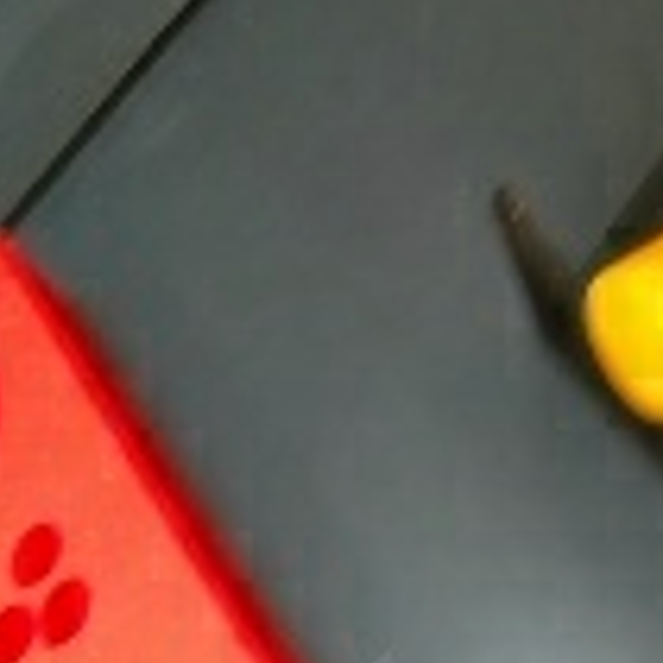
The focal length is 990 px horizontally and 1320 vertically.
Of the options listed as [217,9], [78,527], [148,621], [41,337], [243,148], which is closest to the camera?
[148,621]

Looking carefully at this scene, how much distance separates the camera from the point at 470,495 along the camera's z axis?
0.333m

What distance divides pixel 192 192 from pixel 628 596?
21.7 centimetres

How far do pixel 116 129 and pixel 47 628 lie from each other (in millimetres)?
187

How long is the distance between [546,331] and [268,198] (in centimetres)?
13.3

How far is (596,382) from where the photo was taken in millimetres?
307

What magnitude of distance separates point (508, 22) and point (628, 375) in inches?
6.66

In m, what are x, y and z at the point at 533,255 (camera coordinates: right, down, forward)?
(0.058, -0.016, 0.279)

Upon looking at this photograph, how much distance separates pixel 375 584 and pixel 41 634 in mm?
105

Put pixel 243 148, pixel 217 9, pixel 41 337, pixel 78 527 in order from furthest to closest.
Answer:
pixel 217 9, pixel 243 148, pixel 41 337, pixel 78 527

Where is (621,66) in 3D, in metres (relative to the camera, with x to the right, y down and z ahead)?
(0.110, -0.075, 0.362)

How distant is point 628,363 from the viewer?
0.252 metres

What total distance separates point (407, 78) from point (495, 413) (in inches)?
4.63

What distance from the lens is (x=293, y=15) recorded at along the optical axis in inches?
17.01

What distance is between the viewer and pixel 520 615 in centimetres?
31.4

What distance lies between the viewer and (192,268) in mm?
408

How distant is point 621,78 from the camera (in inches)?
14.21

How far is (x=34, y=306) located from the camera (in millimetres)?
364

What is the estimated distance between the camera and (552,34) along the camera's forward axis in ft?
1.242

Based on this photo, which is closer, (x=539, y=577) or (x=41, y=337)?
(x=539, y=577)

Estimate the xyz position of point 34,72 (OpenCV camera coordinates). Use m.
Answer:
(-0.128, -0.085, 0.440)

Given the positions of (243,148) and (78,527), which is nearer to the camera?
(78,527)

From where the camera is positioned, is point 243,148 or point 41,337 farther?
point 243,148
